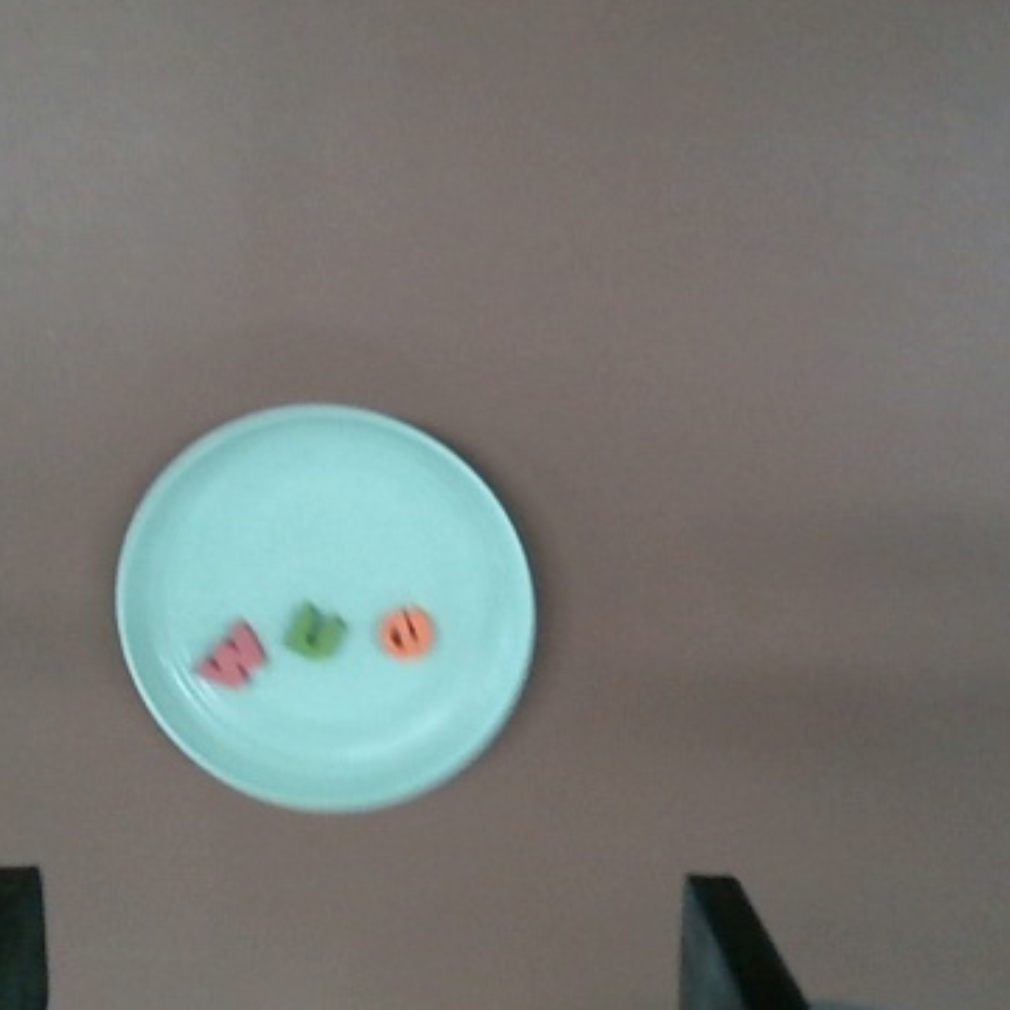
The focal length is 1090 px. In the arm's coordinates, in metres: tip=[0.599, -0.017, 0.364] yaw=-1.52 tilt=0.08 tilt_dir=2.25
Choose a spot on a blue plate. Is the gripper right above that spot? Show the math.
Blue plate: at (340, 512)
Where the gripper would land: (462, 507)
Gap right in the image ≈ -0.059 m
Gap up in the image ≈ -0.004 m
Image right, in the arm's axes = (cos(yaw), sin(yaw)) = (cos(-1.52), sin(-1.52)) = (0.051, -0.999)
Image up, in the arm's axes = (-sin(yaw), cos(yaw)) = (0.999, 0.051)
Move = gap right × image right + gap up × image up = -0.059 × (0.051, -0.999) + (-0.004) × (0.999, 0.051) = (-0.007, 0.059) m
New position = tip + move = (0.599, -0.017) + (-0.007, 0.059) = (0.592, 0.042) m
Length of the move = √((-0.007)² + 0.059²) = 0.059 m
Lined up (within 0.02 m)? 0.059 ≥ 0.02, so no
